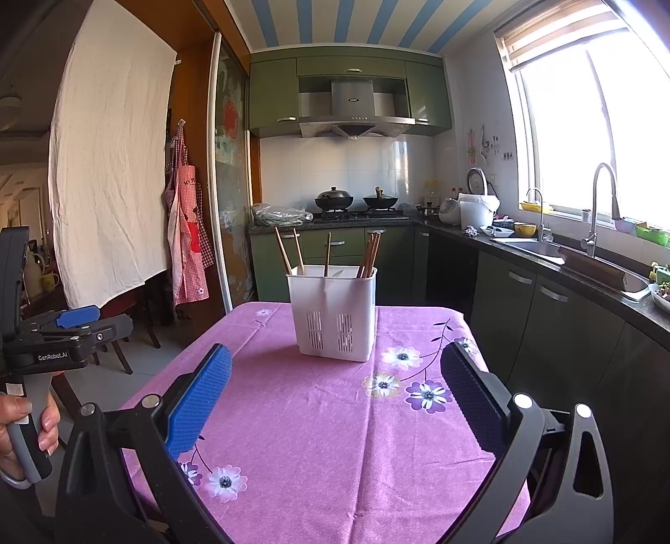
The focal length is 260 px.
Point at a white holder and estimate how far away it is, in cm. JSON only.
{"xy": [335, 312], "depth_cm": 41.5}
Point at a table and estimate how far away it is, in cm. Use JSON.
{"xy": [318, 440], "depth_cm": 27.8}
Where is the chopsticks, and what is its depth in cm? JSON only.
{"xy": [367, 255], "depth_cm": 36.7}
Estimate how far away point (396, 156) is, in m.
2.28
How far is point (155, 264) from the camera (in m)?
1.15
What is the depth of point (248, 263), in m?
1.92
